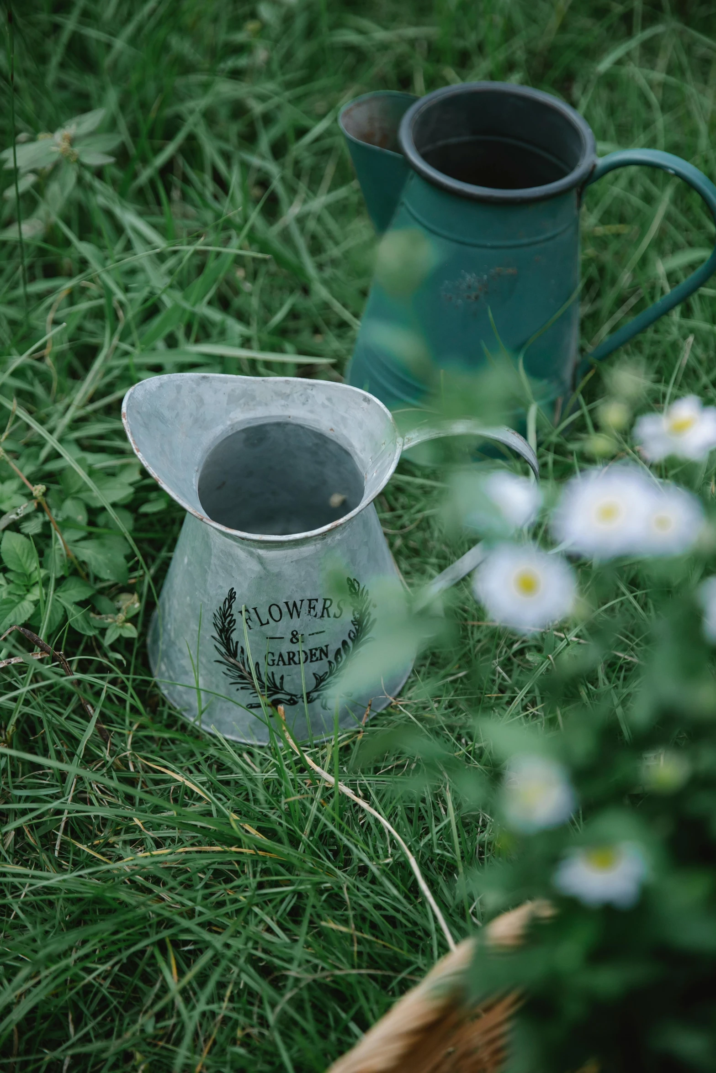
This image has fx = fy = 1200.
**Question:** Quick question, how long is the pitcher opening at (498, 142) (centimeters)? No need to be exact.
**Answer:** About 12 centimeters, I think.

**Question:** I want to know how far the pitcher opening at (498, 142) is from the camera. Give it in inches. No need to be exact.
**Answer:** Looks like 29 inches.

